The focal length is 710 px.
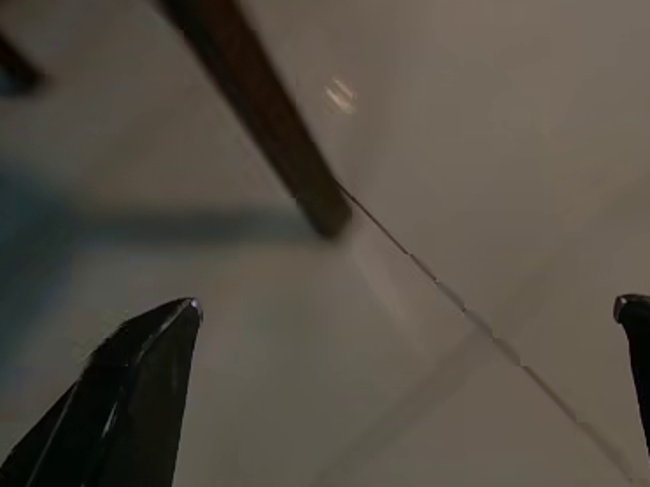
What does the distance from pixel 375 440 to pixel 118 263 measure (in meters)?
0.39

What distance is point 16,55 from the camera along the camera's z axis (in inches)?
38.56

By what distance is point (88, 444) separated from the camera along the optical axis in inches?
3.11

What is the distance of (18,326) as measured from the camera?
84.5 cm

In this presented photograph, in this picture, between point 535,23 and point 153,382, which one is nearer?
point 153,382

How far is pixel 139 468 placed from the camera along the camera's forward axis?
3.44 inches

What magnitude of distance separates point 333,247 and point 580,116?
0.31 meters

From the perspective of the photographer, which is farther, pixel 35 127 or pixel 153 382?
pixel 35 127

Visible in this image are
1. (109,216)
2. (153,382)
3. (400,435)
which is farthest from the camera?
(109,216)

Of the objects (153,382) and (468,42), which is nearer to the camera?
(153,382)

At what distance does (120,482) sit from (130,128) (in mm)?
891

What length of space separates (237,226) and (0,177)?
0.35m

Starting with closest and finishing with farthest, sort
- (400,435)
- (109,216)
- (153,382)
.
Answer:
(153,382), (400,435), (109,216)

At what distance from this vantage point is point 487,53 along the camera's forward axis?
829mm

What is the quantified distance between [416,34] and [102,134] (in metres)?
0.42

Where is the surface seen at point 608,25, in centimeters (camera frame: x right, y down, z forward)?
(33.3, -25.7, 81.1)

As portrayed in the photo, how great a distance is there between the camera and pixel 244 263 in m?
0.79

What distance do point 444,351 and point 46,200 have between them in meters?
0.55

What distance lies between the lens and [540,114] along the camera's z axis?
31.02 inches

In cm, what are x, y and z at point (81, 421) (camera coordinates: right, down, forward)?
(-2.8, 2.0, 8.3)

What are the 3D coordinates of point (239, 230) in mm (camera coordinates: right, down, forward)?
(-98, -16, 813)

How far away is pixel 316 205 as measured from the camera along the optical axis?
725 millimetres

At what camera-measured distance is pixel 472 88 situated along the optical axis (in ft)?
2.68
